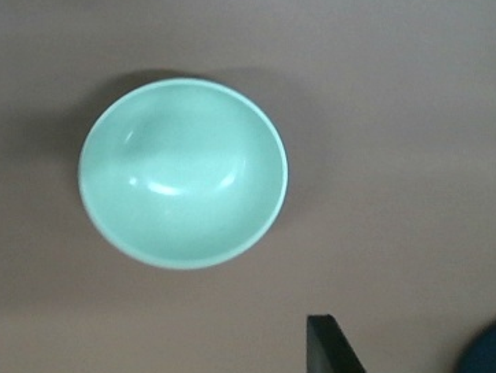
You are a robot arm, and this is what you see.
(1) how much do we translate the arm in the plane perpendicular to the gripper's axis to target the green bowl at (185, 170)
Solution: right 1.2 cm, up 0.3 cm
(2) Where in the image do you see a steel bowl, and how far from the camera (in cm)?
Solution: steel bowl not visible
